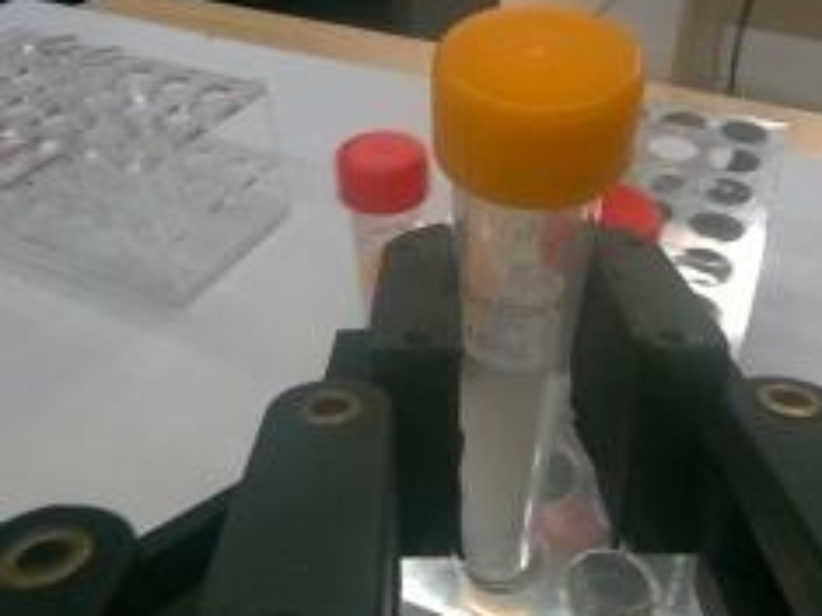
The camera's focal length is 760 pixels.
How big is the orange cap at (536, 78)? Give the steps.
True span ≈ 2.0 cm
Edge pixels: (536, 5), (536, 208)
Span in the image = 208 - 5 = 203 px
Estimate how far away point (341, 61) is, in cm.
58.2
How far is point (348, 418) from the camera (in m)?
0.070
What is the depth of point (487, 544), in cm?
13.0
